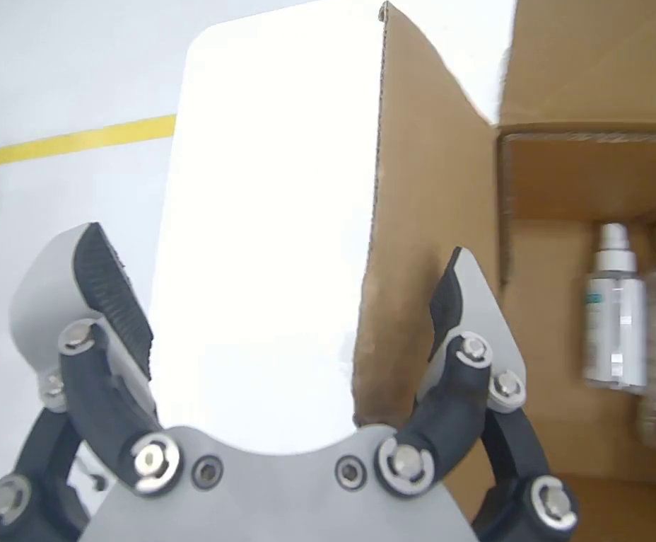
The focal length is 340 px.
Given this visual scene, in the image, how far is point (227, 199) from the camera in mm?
400

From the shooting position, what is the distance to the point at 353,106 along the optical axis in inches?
15.41

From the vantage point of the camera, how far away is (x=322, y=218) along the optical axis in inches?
14.80

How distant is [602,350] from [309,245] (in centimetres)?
26.9

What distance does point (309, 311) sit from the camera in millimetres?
361

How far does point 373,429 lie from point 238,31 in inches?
21.86

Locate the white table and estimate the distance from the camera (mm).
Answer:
[268, 141], 405 mm

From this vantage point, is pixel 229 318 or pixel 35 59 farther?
pixel 35 59

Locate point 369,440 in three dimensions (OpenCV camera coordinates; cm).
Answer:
(0.7, 3.1, 6.6)

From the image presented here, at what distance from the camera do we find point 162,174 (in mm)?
1166

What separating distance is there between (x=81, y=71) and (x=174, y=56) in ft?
1.735

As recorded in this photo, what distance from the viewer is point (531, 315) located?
12.74 inches

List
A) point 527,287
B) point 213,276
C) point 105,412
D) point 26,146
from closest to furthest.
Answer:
point 105,412, point 527,287, point 213,276, point 26,146

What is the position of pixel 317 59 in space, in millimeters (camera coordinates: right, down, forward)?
(-11, -275, 413)

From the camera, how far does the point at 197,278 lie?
0.389 metres

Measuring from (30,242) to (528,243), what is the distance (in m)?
1.657

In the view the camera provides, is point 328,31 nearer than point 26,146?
Yes

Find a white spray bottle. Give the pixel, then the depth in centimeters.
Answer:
(613,311), 29.3 centimeters

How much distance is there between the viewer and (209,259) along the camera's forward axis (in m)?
0.391
